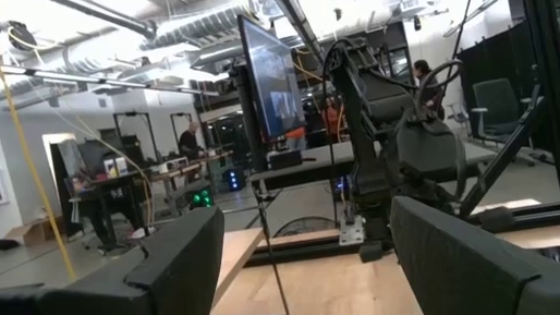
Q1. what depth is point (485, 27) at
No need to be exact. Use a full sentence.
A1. Relative to the camera, point (485, 27) sits at a depth of 477cm.

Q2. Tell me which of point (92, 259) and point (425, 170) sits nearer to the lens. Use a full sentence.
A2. Of the two, point (92, 259) and point (425, 170), the one nearest the camera is point (425, 170).

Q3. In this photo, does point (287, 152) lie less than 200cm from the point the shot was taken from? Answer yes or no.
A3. Yes

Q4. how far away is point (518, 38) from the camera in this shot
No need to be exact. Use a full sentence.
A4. Seen from the camera, point (518, 38) lies at a depth of 360cm.

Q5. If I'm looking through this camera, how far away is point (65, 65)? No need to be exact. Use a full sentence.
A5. The camera is separated from point (65, 65) by 499cm.

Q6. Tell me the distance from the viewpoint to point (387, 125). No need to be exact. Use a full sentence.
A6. In camera coordinates, point (387, 125) has a depth of 46cm.

